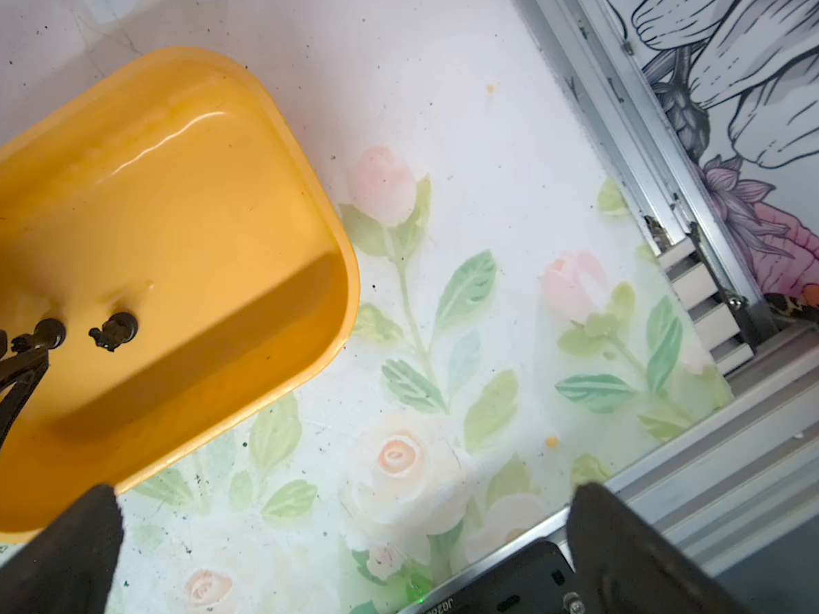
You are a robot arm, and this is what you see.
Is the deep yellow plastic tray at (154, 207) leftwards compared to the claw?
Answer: Yep.
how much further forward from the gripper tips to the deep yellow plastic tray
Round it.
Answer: Along where the gripper points, the separation between its tips and the deep yellow plastic tray is 20 centimetres.
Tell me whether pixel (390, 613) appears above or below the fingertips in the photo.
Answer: Pixel (390, 613) appears below the fingertips in the photo.
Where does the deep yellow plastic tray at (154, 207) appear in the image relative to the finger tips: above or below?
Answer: In the image, the deep yellow plastic tray at (154, 207) is above the finger tips.
